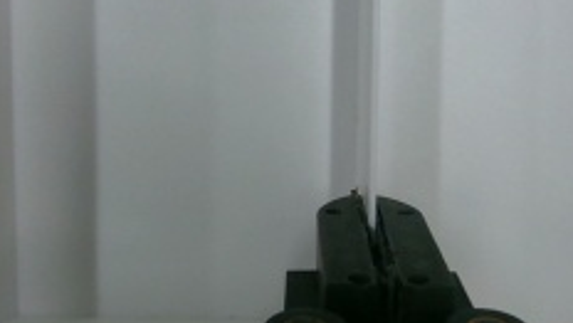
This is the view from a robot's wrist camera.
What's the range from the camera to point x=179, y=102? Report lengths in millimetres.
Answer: 201 millimetres.
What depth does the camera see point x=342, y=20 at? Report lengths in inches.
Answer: 7.7 inches.
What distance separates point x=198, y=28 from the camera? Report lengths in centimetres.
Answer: 20.1 centimetres.
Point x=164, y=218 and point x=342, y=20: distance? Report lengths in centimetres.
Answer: 9.7 centimetres.
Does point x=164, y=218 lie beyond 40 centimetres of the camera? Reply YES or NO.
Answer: NO.
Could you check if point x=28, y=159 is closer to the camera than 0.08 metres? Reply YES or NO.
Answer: NO.
